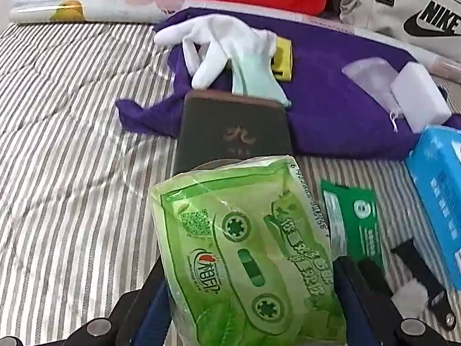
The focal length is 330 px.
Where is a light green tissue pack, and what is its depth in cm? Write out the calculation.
Pixel: (244, 242)
Edge pixels: (168, 286), (330, 254)
Span in the image = √((330 − 168)² + (286 − 254)²) = 165 px
Physical span ≈ 5.3 cm
Depth = focal length × physical span / span in the image = 330 × 5.3 / 165 = 10.6 cm
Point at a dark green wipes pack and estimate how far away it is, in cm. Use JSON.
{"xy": [352, 208], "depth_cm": 27.8}
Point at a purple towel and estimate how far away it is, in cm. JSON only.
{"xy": [319, 105], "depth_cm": 35.9}
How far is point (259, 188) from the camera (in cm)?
11.4
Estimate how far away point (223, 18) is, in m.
0.301
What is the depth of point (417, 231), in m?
0.287
